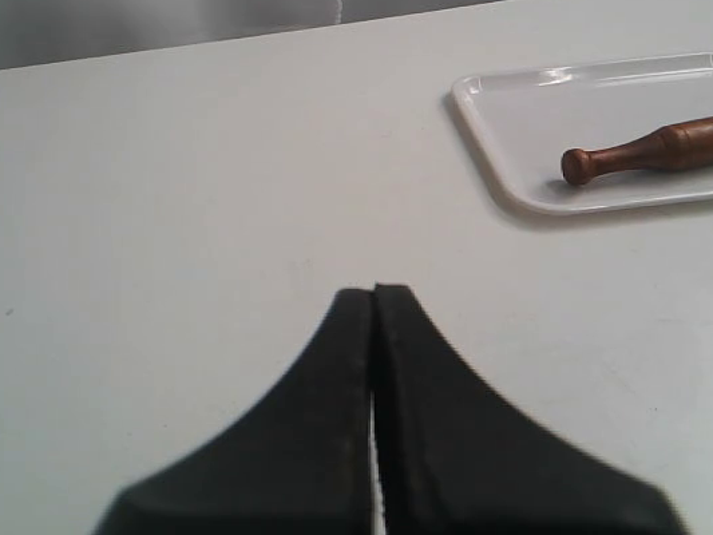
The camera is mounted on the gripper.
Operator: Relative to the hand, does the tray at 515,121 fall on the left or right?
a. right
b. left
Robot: a.
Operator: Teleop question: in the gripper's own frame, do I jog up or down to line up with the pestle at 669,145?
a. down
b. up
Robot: a.
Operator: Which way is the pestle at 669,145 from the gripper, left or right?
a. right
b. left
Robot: a.
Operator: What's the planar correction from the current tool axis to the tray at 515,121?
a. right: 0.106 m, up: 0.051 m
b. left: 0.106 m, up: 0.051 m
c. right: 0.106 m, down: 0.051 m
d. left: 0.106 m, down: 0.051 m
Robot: c.
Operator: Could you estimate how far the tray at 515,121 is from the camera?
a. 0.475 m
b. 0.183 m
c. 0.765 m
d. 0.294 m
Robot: a.
